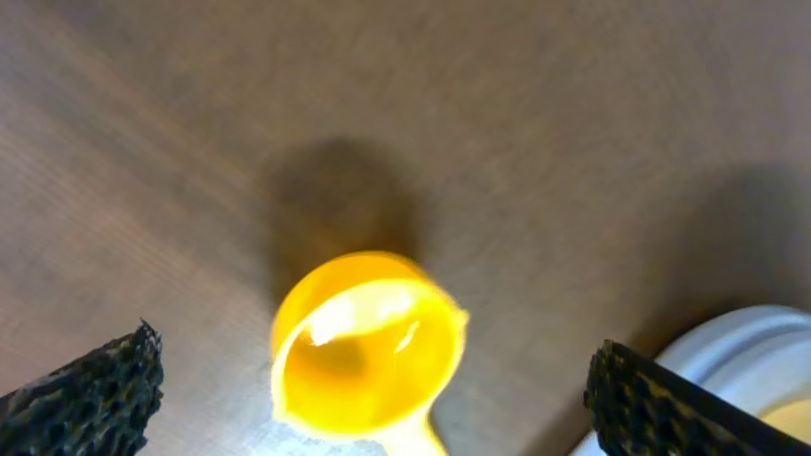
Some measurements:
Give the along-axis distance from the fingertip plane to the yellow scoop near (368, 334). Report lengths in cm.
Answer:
6.9 centimeters
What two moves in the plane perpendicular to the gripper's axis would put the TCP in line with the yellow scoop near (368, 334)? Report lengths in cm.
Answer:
left 0.5 centimeters, down 5.5 centimeters
